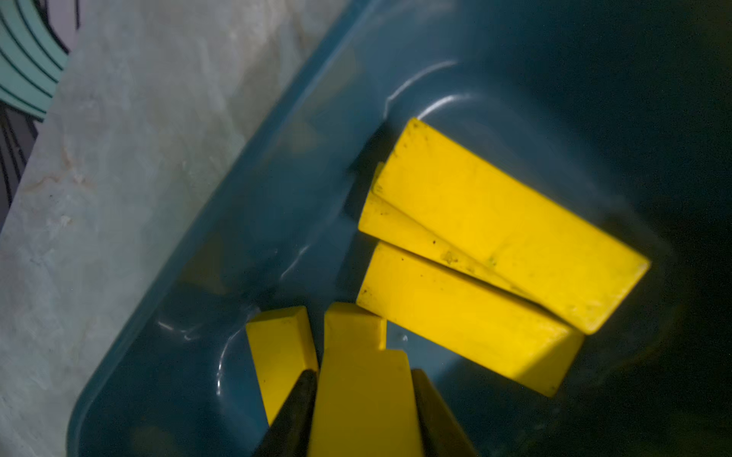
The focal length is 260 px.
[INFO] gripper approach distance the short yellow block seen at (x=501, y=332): 0.7 inches.
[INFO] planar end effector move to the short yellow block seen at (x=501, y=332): 2.3 inches to the right, 0.1 inches up.
